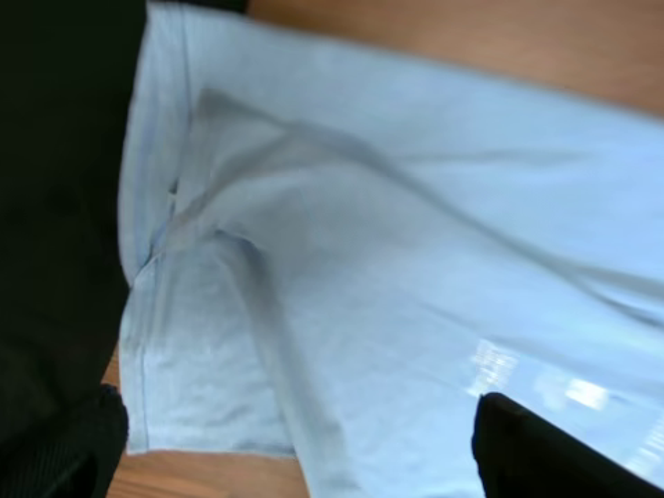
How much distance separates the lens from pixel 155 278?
0.289m

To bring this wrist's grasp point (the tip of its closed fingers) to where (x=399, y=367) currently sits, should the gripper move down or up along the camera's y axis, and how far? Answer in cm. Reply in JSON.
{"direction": "down", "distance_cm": 4.4}

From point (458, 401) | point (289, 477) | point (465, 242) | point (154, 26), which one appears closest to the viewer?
point (154, 26)

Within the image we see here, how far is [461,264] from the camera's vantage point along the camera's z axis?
0.278 metres

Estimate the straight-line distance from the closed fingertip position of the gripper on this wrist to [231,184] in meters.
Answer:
0.196

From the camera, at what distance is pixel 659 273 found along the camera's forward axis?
10.83 inches

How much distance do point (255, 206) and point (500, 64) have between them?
0.157m

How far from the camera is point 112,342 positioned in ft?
0.976

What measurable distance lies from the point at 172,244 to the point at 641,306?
0.951 feet

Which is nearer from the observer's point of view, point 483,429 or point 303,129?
point 483,429

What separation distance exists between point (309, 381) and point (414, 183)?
5.83 inches

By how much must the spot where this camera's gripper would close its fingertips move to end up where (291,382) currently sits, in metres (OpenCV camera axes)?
(-0.021, 0.057, 0.211)

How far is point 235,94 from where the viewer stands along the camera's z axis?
254 millimetres

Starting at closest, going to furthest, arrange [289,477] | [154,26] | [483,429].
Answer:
1. [483,429]
2. [154,26]
3. [289,477]

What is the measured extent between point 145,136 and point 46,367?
175mm

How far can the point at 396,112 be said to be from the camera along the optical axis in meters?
0.254

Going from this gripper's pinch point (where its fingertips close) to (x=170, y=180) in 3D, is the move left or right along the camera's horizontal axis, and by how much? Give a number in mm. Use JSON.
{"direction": "left", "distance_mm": 88}

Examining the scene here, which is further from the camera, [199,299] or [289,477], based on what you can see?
[289,477]

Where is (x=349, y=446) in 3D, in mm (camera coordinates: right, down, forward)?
(12, 140, 318)

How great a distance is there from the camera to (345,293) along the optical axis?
11.26 inches

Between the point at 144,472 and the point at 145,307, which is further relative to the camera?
the point at 144,472

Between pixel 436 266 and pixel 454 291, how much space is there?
0.020 m

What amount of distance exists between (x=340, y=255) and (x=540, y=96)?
0.461ft

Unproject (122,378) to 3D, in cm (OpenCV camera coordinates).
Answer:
(-15.0, 9.3, 31.0)

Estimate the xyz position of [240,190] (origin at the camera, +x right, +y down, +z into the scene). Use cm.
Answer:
(-5.6, -3.6, 27.0)

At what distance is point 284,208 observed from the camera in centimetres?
27.2

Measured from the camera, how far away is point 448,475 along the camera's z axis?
0.321 m
